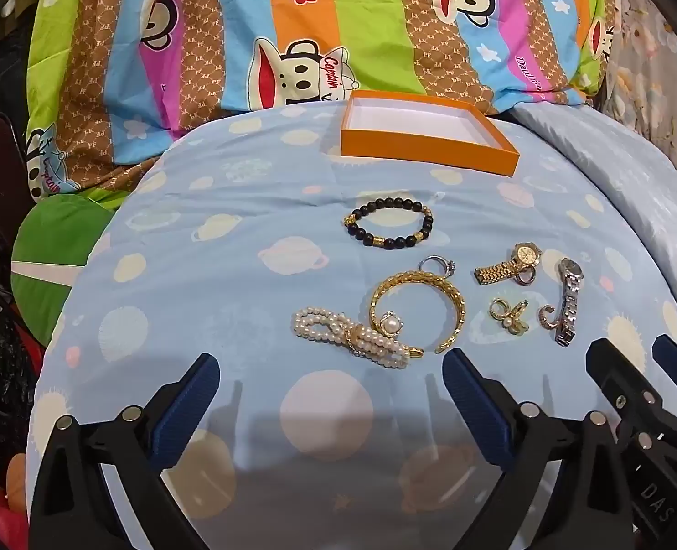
[request] Say which is nearer to the lens: the surface at (128,361) or the surface at (137,251). Reply in plain English.
[reply] Pretty sure it's the surface at (128,361).
[request] I'd like the distance from the camera to the surface at (134,148). Round it. Reply in plain English.
[reply] The surface at (134,148) sits about 43 cm away.
[request] what's the real distance the surface at (142,163) to the surface at (378,277)
Round it. Reply in plain English.
[reply] Looks like 56 cm.
[request] How much further from the camera does the surface at (268,80) appear to be than the surface at (224,252)? Round it. Reply in plain English.
[reply] About 23 cm.
[request] Quick one: depth of the surface at (378,277)? Round it. Reply in plain English.
[reply] Roughly 18 cm from the viewpoint.
[request] i need the depth for the surface at (142,163)
Round it. Reply in plain English.
[reply] Around 44 cm.
[request] What's the distance between the surface at (128,361) and the surface at (224,252)? Round it. Reply in plain English.
[reply] approx 11 cm
